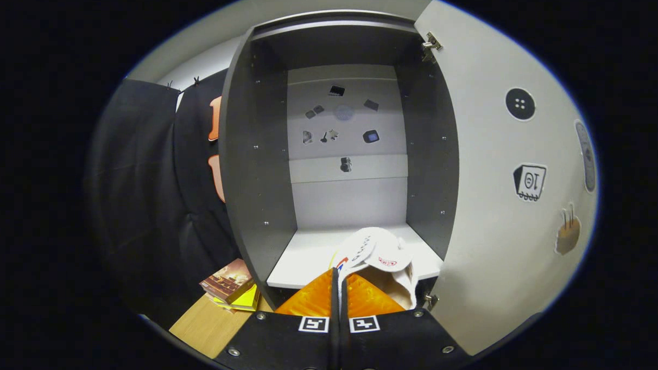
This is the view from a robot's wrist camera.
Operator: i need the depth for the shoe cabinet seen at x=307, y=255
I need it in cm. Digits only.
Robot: 35.8
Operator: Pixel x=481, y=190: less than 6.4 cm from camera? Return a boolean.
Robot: false
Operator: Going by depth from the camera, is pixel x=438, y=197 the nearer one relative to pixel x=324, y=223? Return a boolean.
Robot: true
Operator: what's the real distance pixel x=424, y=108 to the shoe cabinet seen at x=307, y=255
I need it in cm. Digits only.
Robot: 45.4
